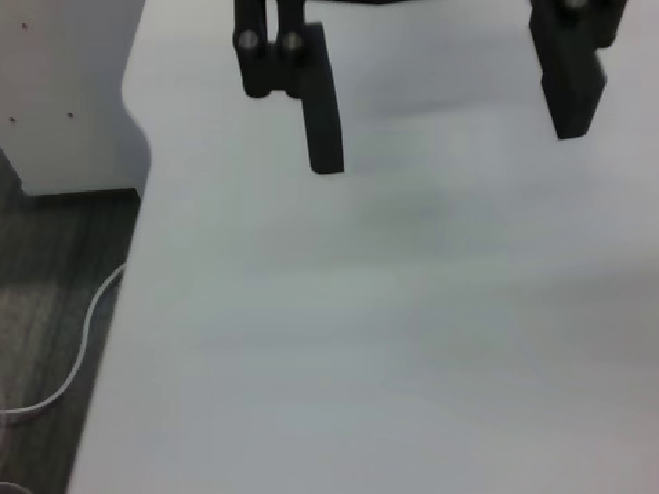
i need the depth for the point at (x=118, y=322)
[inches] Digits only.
12.3
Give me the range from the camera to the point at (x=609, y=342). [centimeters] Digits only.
27.5
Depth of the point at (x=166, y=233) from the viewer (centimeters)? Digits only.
34.0
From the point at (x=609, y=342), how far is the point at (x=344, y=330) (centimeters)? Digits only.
8.9
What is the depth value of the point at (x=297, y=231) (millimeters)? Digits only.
330
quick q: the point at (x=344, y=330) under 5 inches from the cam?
no
